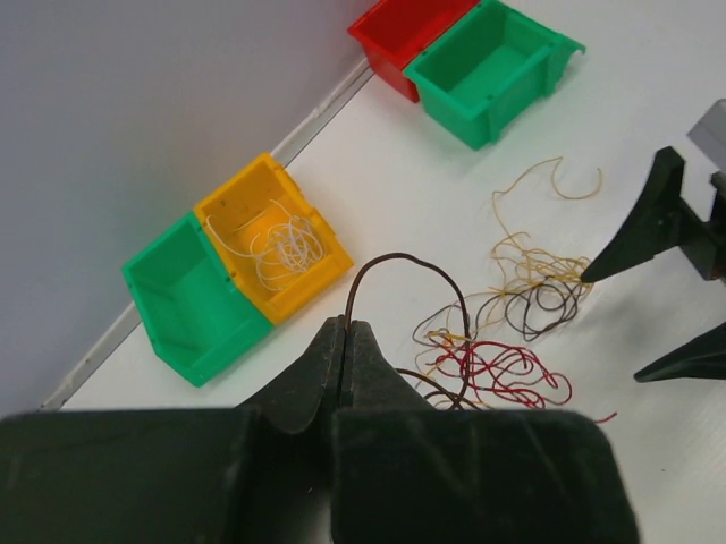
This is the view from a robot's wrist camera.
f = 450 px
### How long is the yellow plastic bin at [243, 212] from one end to the other (cm)? Round it.
18

### I need the width of the yellow plastic bin at [243, 212]. Report lengths in cm. Round it.
12

### camera to the green plastic bin at [497, 61] distance pls
Report lengths in cm. Round it.
59

### depth from camera for the yellow plastic bin at [243, 212]
Report lengths in cm. Round it.
60

